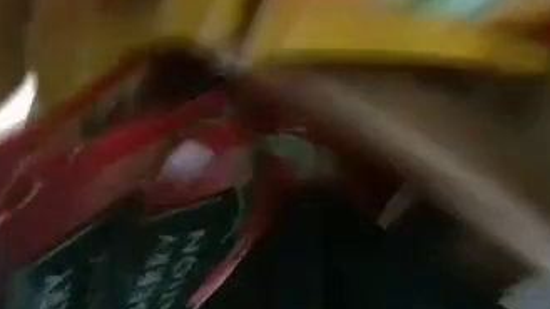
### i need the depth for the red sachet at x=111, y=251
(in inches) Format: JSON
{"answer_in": 3.5}

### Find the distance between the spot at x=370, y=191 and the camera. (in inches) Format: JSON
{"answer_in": 3.8}

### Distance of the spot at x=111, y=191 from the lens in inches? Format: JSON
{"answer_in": 3.5}

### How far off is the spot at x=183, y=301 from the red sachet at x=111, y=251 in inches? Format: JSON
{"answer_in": 0.6}

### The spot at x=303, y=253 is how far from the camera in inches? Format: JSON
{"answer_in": 3.1}

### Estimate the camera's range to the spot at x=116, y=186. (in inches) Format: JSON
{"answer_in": 3.5}

